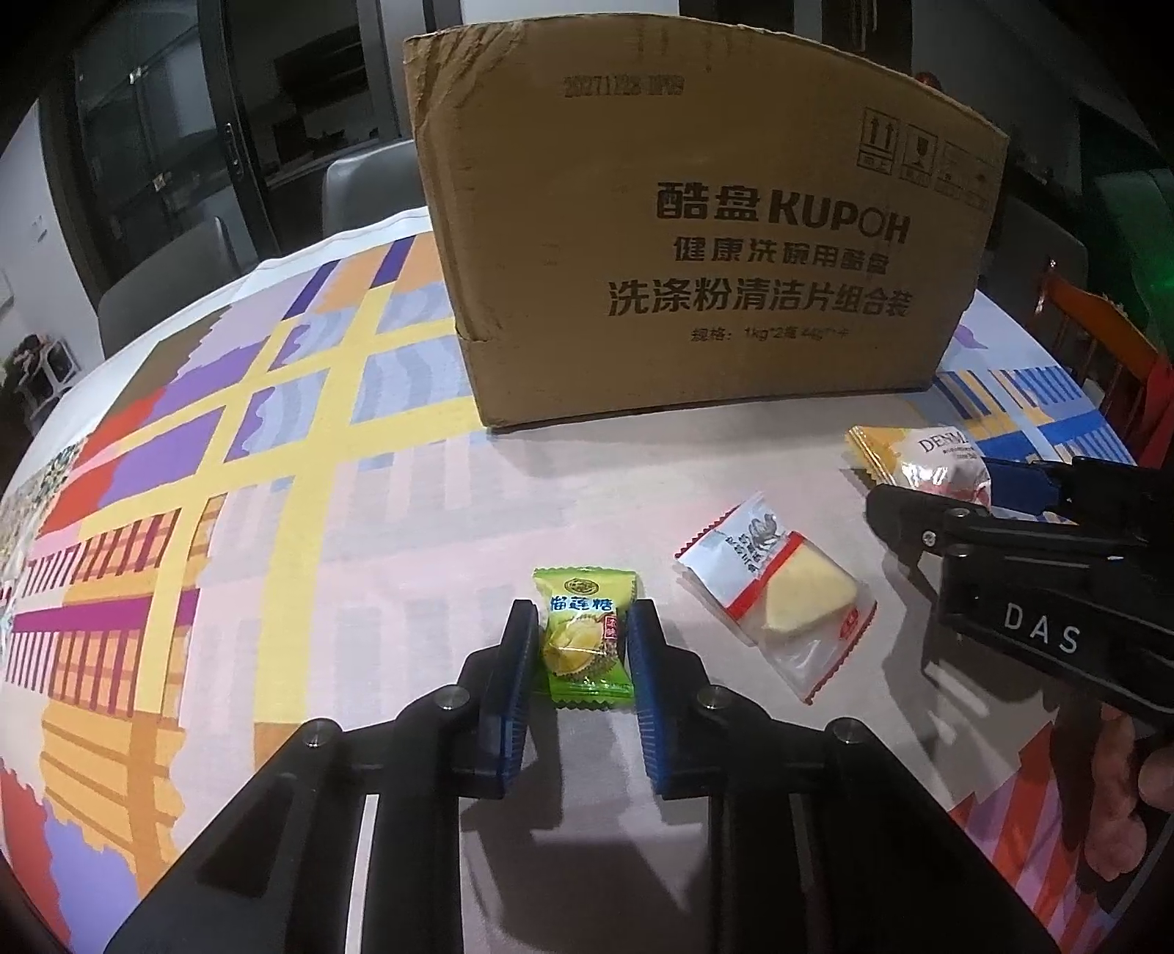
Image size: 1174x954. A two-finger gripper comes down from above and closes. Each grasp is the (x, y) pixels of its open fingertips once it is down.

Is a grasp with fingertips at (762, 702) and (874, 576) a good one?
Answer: No

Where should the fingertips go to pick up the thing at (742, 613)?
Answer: [[714, 658], [824, 534]]

